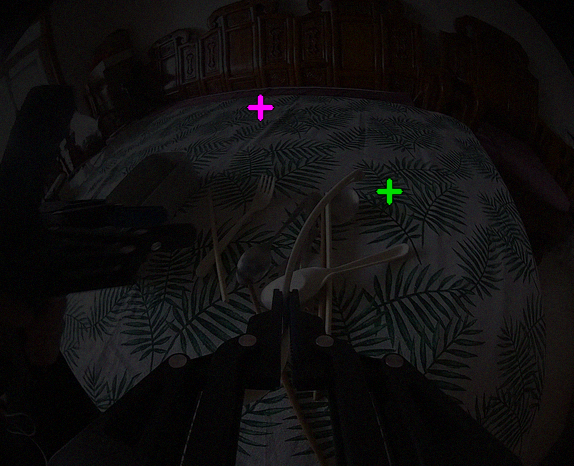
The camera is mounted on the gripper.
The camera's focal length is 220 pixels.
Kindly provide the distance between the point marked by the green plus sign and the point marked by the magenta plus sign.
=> around 44.9 cm
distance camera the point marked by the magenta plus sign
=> around 54.4 cm
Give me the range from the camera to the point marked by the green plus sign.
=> around 27.2 cm
